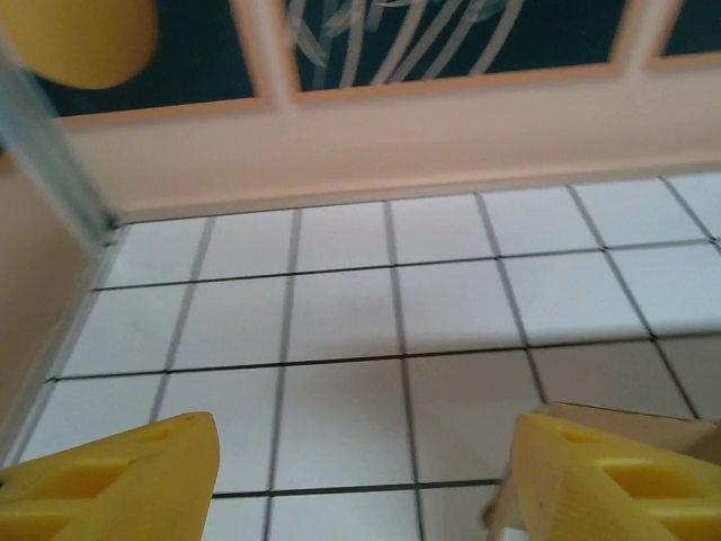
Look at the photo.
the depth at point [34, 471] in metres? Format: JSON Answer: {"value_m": 0.067}
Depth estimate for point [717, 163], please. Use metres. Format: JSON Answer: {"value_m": 0.486}
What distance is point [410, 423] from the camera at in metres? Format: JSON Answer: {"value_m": 0.325}
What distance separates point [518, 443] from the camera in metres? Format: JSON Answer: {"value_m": 0.092}
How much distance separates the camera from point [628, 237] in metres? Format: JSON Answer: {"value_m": 0.426}
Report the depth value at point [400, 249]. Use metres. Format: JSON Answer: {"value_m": 0.444}
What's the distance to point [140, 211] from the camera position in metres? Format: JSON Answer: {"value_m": 0.535}
